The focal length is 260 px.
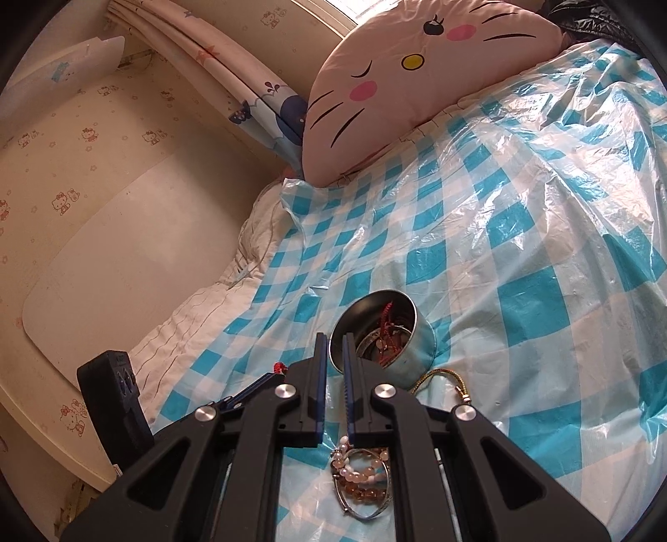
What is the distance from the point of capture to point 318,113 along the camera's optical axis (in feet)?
2.499

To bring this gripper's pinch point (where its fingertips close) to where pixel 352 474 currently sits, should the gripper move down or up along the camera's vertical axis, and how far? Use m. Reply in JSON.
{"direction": "down", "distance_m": 0.123}

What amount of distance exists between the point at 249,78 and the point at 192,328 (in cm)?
95.7

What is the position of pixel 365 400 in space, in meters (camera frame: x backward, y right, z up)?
(-0.077, 0.010, -0.039)

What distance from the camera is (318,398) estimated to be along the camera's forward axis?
0.077 m

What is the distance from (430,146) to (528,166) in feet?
1.300

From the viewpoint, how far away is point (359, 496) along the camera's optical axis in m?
0.151

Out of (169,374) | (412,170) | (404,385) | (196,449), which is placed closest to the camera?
(196,449)

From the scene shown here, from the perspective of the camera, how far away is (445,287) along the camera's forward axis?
0.255 meters

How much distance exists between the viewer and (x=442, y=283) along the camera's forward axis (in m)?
0.261

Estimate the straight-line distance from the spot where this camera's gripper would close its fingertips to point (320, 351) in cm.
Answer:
2.7

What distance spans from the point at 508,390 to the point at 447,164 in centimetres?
45.2

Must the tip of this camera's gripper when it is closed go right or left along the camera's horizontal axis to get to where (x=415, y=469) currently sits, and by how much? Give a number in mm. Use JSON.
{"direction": "right", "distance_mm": 18}

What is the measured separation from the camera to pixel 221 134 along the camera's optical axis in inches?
43.76

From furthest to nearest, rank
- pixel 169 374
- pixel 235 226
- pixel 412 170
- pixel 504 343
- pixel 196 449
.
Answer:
pixel 235 226 > pixel 412 170 > pixel 169 374 > pixel 504 343 > pixel 196 449

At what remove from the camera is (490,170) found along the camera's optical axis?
1.029ft

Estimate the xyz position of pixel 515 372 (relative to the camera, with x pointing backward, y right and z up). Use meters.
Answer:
(-0.144, 0.132, -0.068)

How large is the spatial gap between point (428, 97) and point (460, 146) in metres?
0.303

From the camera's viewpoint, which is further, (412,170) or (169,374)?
(412,170)

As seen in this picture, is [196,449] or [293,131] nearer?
[196,449]

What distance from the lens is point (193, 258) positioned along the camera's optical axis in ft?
2.800

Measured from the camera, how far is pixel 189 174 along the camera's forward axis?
925mm

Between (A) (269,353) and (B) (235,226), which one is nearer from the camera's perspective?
(A) (269,353)

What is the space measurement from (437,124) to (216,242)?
35.19 inches

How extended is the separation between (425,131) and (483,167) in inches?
16.01

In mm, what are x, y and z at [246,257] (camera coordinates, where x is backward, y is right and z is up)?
(-898, -322, 80)

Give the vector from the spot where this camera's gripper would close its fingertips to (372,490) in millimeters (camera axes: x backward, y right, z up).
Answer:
(-21, 28, -130)
